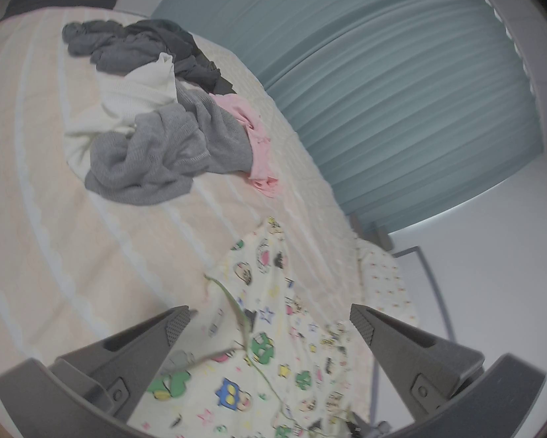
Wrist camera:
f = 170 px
the spot at <314, 340>/the spot at <121, 312> closer to camera:
The spot at <121, 312>.
the spot at <181, 323> z distance from camera:
7.9 centimetres.
distance the spot at <121, 312> to the spot at <166, 332>:
12.5 centimetres.
